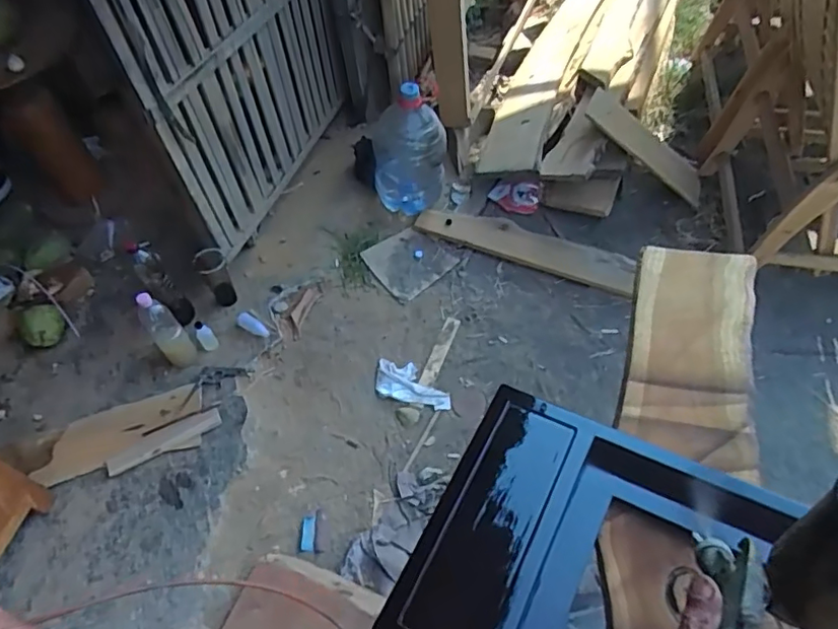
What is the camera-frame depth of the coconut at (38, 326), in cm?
163.0
